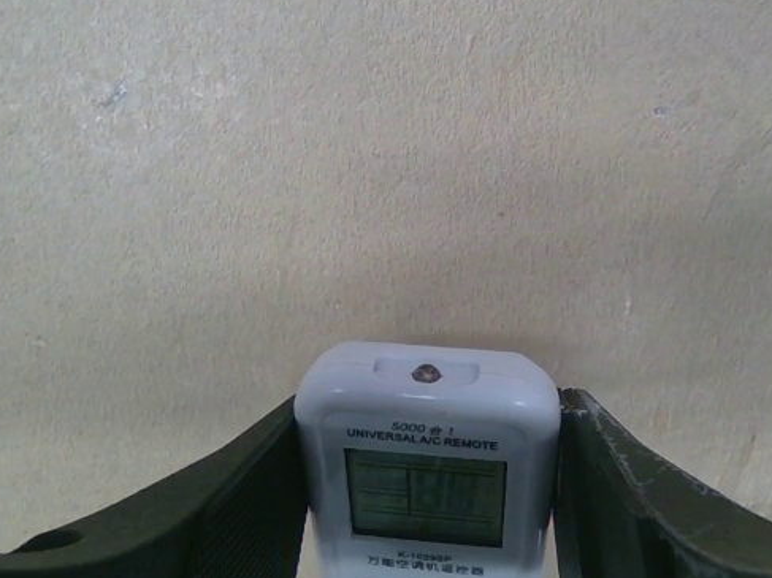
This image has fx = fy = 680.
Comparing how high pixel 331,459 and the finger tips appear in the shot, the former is lower.
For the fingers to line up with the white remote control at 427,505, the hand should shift 0.2 cm left.
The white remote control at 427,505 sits 12.9 cm from the camera.
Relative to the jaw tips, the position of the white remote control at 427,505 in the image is lower.
